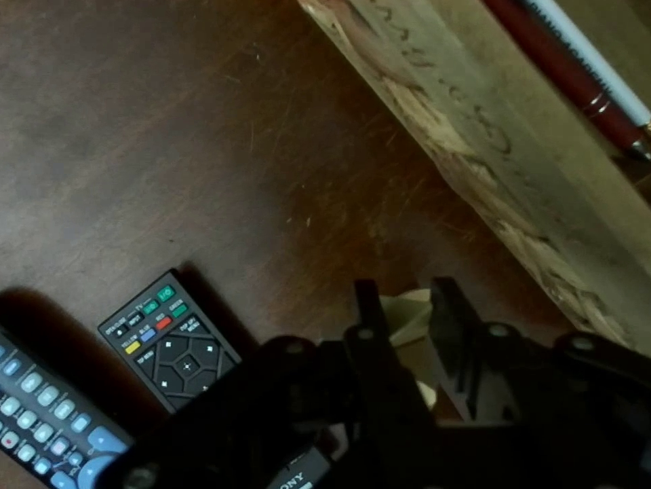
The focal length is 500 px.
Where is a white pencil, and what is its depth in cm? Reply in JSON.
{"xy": [576, 46], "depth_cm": 20.6}
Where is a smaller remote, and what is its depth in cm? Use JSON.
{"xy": [167, 340], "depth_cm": 22.8}
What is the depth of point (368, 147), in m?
0.237
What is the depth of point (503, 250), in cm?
24.3
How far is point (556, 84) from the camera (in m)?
0.215
